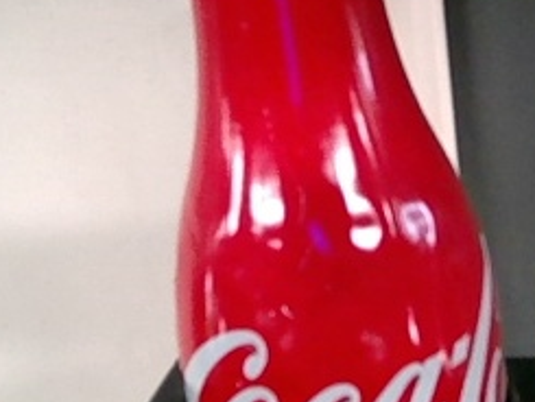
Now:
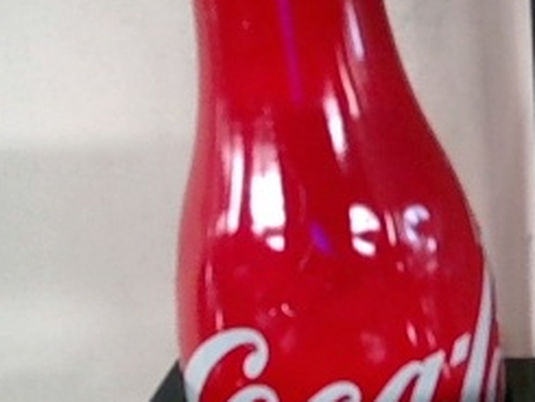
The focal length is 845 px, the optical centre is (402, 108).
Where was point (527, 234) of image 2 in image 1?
hidden
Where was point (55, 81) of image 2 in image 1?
[96, 128]
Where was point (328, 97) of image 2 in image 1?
moved
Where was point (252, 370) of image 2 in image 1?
moved
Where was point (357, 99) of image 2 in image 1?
moved
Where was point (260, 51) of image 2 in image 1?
moved
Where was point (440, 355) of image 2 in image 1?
moved
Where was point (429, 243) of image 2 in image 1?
moved
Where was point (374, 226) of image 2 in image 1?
moved
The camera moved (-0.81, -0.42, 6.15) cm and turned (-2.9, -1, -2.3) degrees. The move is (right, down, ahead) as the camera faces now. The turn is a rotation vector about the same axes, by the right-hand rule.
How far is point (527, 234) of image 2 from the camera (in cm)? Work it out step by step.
Same point in image 1: hidden, so can't triangulate
Estimated depth: about 18.4 cm
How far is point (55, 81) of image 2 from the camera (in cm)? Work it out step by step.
Same point in image 1: (96, 128)
Lens distortion: small
Without the rotation = (96, 128) rotated by (2.9, 1, 2.3) degrees = (113, 73)
Parallax in x = 113 - 55 = 58 px
Pixels from centre = 113 - 402 = -289 px
Depth = (focal length * move right - pixels from centre * move ahead) / parallax = (845 * (-0.81) - (-289) * 6.15) / 58 = (-684.45 - (-1777.35)) / 58 = 1092.9 / 58 = 18.8 cm
